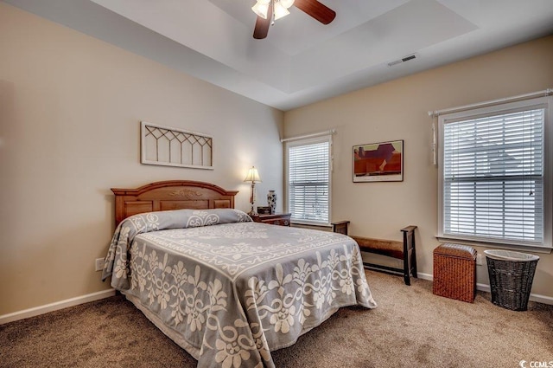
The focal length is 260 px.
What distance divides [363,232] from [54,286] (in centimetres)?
358

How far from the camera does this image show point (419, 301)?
259 cm

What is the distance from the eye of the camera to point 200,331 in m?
1.54

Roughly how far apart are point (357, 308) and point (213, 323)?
4.96ft

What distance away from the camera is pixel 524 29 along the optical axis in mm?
2459

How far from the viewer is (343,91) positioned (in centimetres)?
394

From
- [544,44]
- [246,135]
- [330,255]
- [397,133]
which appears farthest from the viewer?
[246,135]

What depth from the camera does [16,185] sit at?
7.29ft

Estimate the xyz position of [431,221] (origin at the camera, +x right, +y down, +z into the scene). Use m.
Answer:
(1.89, 0.45, 3.22)

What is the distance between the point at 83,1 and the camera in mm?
2123

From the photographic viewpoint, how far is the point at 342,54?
3.31 meters

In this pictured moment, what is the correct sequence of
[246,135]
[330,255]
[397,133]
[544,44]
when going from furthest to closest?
[246,135] → [397,133] → [544,44] → [330,255]

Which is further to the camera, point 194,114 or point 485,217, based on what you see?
point 194,114

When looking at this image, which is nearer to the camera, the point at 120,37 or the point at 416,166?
the point at 120,37

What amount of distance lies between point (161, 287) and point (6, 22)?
2.54 meters

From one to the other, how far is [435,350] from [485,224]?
5.75ft

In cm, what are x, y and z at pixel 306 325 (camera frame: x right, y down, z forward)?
(20, 96, 180)

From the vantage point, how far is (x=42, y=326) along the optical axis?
83.1 inches

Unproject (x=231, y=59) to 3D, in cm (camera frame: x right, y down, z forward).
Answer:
(-53, -145, 308)

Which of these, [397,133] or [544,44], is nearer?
[544,44]

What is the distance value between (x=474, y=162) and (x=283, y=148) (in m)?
2.86

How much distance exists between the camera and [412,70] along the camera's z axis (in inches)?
129

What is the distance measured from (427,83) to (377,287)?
2.53 m
